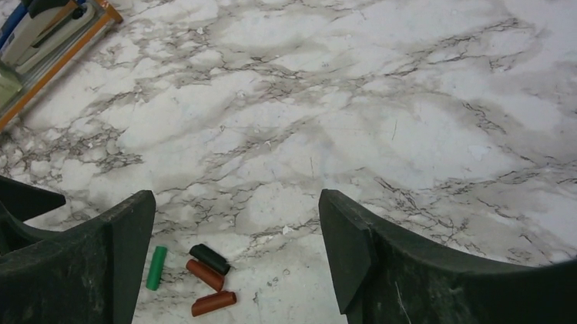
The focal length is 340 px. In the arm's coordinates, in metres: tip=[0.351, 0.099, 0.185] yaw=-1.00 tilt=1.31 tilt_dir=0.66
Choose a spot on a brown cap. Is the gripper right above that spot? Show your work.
Brown cap: pixel (222, 299)
Where the gripper would land: (307, 248)
Offset right in the image ~ -0.078 m
Offset up in the image ~ -0.040 m
Image right, in the arm's axes = (cos(yaw), sin(yaw)) = (cos(-1.00), sin(-1.00)) = (0.540, -0.841)
Image up, in the arm's axes = (-sin(yaw), cos(yaw)) = (0.841, 0.540)
Move = offset right * image right + offset up * image up = -0.078 * (0.540, -0.841) + (-0.040) * (0.841, 0.540) = (-0.076, 0.044) m
New position = tip + move = (0.351, 0.099) + (-0.076, 0.044) = (0.275, 0.143) m
Length of the move = sqrt((-0.076)**2 + 0.044**2) = 0.088 m
Lined up (within 0.02 m)? 0.088 >= 0.02, so no
